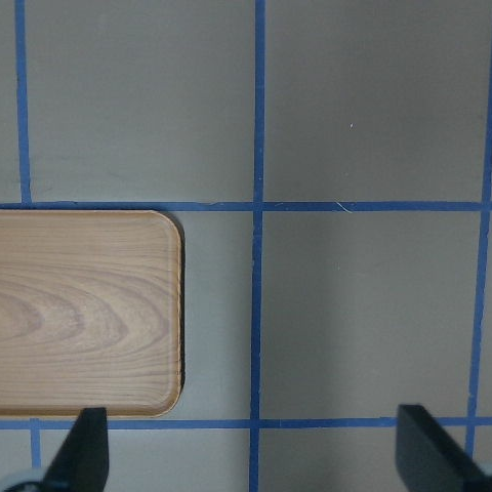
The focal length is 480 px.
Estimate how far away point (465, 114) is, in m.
0.50
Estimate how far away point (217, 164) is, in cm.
49.7
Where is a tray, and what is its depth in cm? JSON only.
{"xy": [43, 313], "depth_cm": 50.9}
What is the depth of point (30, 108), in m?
0.49
